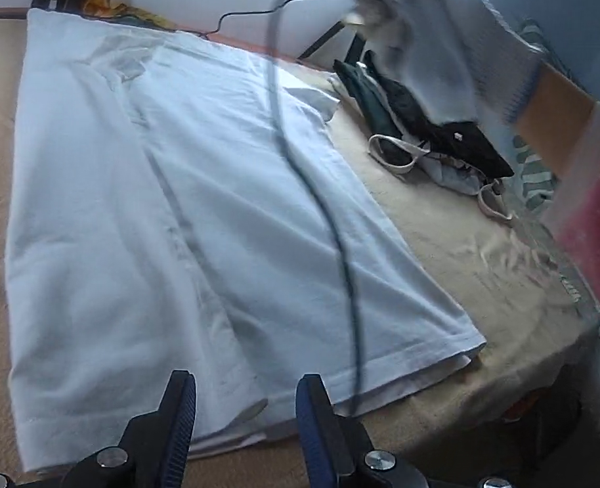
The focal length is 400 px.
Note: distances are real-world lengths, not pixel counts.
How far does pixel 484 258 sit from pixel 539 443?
1.990 feet

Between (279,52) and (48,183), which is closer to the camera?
(48,183)

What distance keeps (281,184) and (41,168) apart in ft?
0.610

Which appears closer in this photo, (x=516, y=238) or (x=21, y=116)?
(x=21, y=116)

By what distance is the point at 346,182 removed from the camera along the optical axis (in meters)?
0.393

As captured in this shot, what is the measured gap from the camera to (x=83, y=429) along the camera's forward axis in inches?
5.07

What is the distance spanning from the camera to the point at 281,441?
0.601 feet

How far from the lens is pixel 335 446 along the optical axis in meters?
0.083

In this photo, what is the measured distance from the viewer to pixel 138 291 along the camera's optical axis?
190mm

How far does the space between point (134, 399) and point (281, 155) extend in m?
0.264

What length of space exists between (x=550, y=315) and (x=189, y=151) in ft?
1.540

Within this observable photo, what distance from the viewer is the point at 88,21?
0.393 metres

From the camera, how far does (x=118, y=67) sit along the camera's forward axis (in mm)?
345

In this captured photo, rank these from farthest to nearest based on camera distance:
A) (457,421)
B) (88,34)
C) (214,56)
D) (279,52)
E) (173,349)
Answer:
1. (279,52)
2. (214,56)
3. (88,34)
4. (457,421)
5. (173,349)

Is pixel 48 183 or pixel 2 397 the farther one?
pixel 48 183

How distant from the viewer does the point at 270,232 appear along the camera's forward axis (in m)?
0.283

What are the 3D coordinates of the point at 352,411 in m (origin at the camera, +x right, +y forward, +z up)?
(0.032, 0.216, -0.094)

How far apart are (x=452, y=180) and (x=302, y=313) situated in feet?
1.275

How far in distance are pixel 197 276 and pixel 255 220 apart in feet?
0.263

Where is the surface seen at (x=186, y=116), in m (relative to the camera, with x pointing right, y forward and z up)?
(-0.097, 0.337, 0.114)

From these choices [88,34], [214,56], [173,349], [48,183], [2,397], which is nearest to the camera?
[2,397]

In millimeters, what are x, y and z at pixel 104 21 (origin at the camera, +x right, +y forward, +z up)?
(-247, 436, 304)

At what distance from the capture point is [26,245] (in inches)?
6.96
